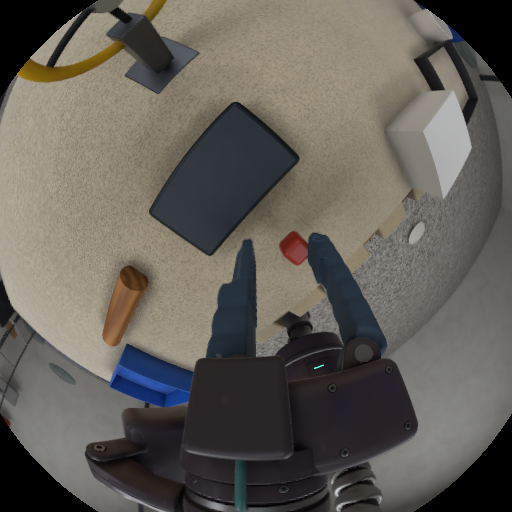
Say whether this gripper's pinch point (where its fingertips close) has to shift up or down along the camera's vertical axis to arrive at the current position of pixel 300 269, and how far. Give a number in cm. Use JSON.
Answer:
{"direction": "down", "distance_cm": 3.0}

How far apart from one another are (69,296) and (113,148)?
0.43m

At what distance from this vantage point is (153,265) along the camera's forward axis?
11.63 inches

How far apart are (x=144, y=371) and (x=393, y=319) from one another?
2.95m

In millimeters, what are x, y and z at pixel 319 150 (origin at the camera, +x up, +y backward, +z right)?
(160, -231, 96)

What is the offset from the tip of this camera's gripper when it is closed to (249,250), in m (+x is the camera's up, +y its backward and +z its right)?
(0.001, 0.031, -0.005)

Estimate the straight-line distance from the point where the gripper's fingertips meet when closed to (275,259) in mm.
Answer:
120

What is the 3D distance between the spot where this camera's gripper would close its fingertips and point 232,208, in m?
0.06

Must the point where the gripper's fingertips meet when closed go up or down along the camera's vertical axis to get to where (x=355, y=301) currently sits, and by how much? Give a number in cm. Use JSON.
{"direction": "down", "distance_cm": 3.3}

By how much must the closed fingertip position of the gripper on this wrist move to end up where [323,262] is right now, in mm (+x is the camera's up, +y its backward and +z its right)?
(-10, 51, 61)

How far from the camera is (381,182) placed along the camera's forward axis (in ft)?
0.86

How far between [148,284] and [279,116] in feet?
1.22

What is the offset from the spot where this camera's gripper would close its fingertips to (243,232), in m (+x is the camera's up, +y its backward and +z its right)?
(0.033, -0.082, -0.018)

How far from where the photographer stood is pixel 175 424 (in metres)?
0.07

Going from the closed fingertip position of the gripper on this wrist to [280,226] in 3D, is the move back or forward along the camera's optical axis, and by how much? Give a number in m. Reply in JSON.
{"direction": "forward", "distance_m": 0.084}

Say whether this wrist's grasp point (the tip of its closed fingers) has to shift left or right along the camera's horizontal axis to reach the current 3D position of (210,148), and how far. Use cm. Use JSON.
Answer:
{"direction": "left", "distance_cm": 4.8}

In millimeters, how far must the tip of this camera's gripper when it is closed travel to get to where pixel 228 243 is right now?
100

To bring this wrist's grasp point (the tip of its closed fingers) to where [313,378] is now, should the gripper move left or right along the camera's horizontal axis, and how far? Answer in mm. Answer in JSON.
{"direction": "right", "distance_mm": 26}

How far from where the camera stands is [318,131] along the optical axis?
21.5cm

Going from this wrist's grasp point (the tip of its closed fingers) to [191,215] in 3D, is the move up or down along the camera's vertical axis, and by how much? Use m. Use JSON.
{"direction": "up", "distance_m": 0.045}
